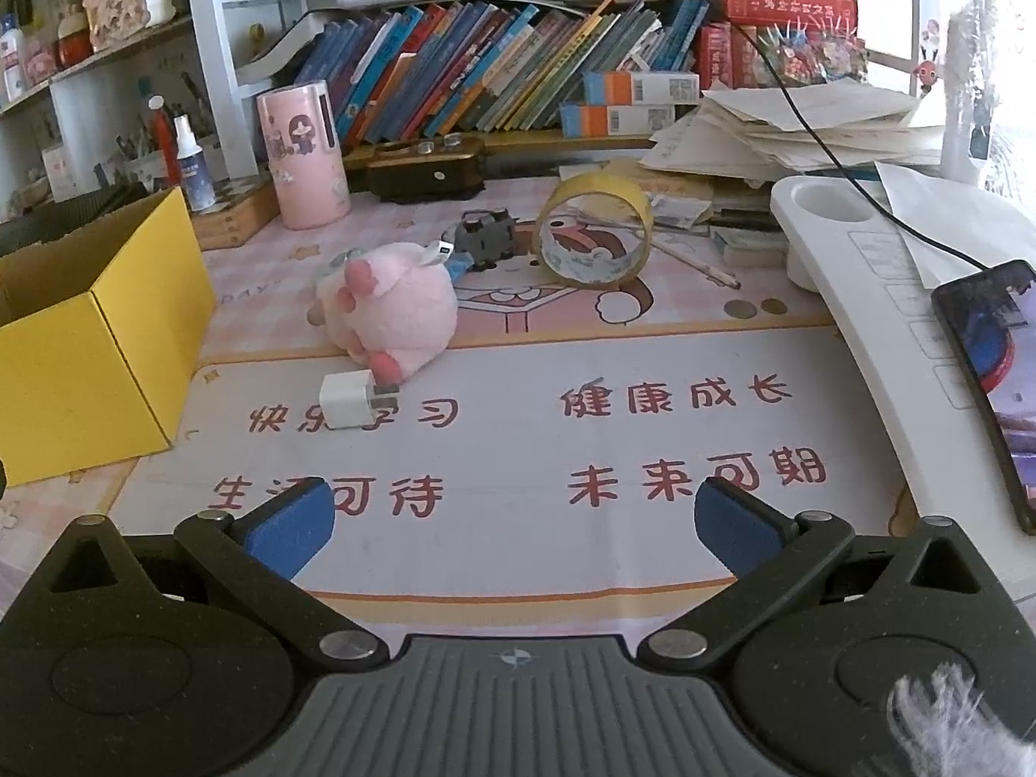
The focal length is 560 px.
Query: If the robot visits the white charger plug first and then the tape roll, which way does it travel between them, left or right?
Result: Right.
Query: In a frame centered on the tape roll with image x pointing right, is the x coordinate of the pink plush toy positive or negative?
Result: Negative.
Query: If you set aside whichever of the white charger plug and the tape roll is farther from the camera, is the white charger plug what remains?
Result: Yes.
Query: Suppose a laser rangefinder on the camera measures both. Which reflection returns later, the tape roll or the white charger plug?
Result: The tape roll.
